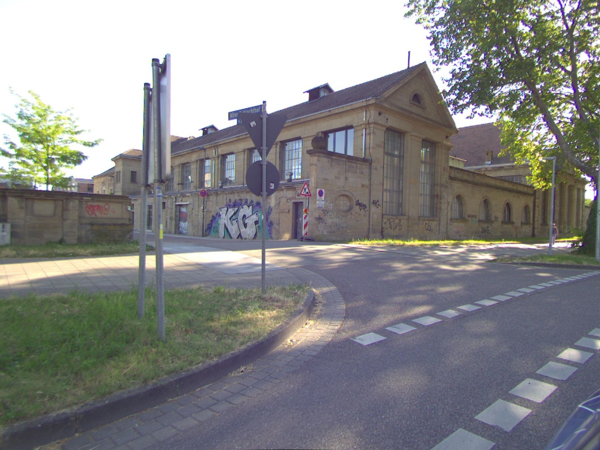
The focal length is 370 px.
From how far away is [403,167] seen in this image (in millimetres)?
24570

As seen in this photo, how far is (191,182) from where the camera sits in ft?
128

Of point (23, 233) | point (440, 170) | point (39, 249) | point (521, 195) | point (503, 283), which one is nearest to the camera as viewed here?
point (503, 283)

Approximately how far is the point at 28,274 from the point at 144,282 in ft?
7.57

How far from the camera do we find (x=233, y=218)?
25.2 m

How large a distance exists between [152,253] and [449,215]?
2336 centimetres

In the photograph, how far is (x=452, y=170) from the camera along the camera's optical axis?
2835 cm

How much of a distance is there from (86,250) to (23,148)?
1243 centimetres

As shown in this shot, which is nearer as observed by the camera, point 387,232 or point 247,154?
point 387,232

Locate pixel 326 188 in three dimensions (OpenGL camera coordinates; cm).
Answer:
(132, 183, -1903)

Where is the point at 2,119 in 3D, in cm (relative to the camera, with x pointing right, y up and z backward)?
(-1381, 473, -1692)

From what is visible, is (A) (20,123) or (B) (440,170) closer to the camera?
(A) (20,123)

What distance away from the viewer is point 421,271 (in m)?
10.1

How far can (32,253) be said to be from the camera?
8.91 m

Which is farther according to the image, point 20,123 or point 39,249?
point 20,123

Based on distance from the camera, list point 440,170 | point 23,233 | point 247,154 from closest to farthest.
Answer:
1. point 23,233
2. point 440,170
3. point 247,154

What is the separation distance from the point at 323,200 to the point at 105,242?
1052cm

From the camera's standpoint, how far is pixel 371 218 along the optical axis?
21634 mm

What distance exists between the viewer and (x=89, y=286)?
251 inches

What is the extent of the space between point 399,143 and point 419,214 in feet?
15.8

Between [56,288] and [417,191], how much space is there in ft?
73.6

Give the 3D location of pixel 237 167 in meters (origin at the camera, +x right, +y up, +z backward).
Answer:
(-5.40, 4.85, -32.26)

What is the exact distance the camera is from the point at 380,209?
22.2 meters
